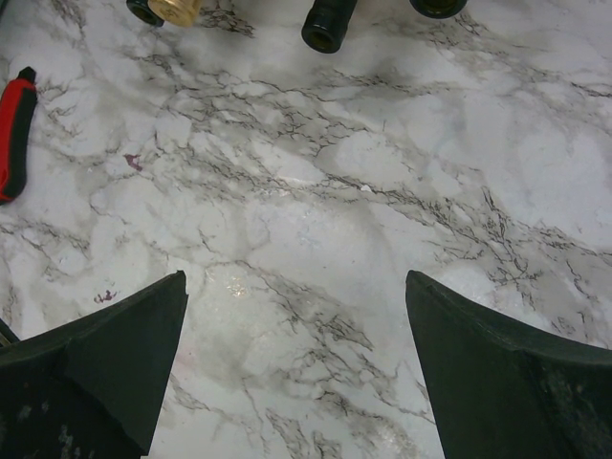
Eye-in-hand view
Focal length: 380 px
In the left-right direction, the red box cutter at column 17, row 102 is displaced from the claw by twelve inches to the left.
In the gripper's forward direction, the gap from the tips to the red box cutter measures eleven inches.
